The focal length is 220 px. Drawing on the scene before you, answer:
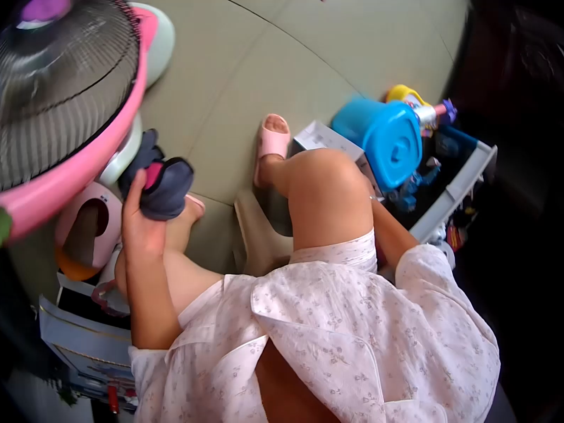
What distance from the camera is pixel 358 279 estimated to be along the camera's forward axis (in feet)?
0.720

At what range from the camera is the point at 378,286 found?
0.200 m

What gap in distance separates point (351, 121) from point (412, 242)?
431 millimetres

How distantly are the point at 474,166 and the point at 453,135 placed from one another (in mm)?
267

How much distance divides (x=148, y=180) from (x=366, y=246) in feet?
1.121

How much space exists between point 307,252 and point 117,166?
30.9 cm

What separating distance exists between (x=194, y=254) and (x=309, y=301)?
824 mm

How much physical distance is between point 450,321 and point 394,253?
9.98 inches

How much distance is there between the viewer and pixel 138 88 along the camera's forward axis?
227 millimetres

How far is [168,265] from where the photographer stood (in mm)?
318

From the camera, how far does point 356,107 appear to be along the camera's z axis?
0.591 meters

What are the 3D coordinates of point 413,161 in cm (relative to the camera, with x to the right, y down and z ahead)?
(44.8, -16.9, 63.0)

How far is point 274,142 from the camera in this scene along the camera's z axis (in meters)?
0.660

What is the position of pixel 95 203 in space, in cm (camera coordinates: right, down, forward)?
(-56.6, -2.2, 47.9)

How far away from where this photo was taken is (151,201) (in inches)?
10.23

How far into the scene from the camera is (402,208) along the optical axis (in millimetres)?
1007

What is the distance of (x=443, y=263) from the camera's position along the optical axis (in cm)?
25.5

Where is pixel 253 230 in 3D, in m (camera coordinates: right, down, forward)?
(-0.081, 0.054, 0.613)
